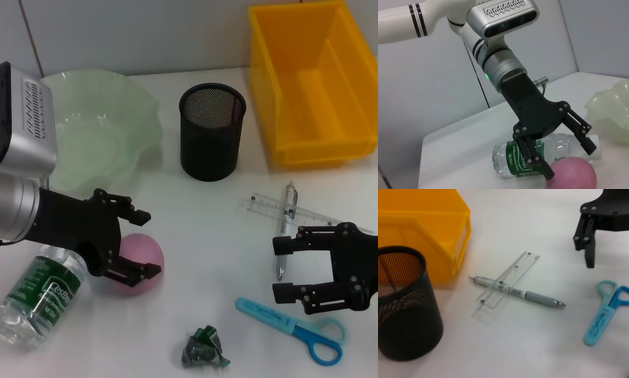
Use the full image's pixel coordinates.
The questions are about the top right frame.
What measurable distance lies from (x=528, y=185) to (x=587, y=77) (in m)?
0.539

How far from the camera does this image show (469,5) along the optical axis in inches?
17.34

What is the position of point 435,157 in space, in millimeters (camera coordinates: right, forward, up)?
(-174, 638, -160)

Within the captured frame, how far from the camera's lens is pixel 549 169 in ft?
1.011

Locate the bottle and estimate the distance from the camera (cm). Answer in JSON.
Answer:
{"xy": [514, 160], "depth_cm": 41.0}

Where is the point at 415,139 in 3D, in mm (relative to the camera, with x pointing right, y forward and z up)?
(-297, 844, -151)

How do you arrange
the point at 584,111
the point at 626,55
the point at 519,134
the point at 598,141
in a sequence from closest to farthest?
the point at 519,134 → the point at 598,141 → the point at 584,111 → the point at 626,55

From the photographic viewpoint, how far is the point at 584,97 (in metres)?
0.680

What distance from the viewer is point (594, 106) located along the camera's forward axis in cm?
49.5

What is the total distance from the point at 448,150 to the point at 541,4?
0.574 meters

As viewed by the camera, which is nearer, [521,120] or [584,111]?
[521,120]

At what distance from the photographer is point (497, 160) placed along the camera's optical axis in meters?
0.425

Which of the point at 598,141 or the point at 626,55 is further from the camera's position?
the point at 626,55

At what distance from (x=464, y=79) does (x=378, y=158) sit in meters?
0.377

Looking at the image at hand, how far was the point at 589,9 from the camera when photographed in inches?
29.41

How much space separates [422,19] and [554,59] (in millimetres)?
605

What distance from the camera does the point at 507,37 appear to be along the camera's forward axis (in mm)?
864

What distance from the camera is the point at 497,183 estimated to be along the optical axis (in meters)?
0.441
